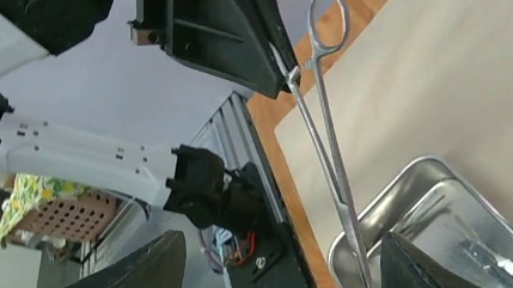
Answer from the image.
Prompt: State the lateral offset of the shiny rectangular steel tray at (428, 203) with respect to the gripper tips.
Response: right by 0.135 metres

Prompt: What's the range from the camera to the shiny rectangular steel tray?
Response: approx. 0.470 metres

